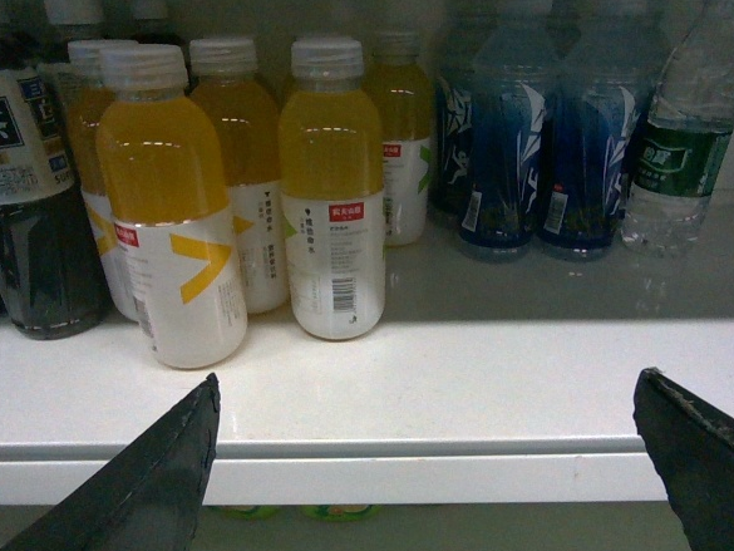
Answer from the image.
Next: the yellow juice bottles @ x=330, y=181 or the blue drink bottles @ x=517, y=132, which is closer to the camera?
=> the yellow juice bottles
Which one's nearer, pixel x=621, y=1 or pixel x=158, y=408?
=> pixel x=158, y=408
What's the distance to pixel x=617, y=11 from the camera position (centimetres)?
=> 40.3 centimetres
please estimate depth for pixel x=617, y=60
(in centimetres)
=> 39.3 centimetres
